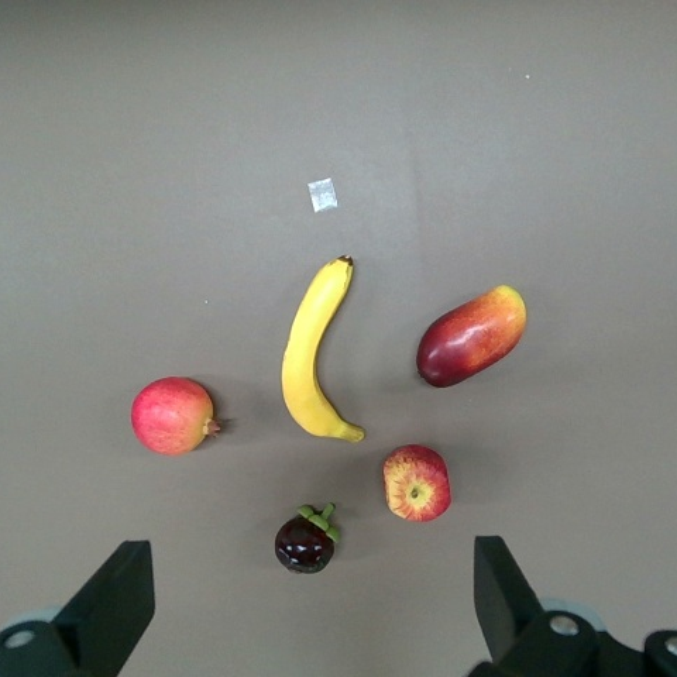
[request] I'd like to know the width of the apple. Round it. Don't use digits.
[reply] six centimetres
[request] What's the spatial distance between the banana at column 312, row 353 and the fruits at column 303, row 546? Round it. Don't use digits.
[reply] nineteen centimetres
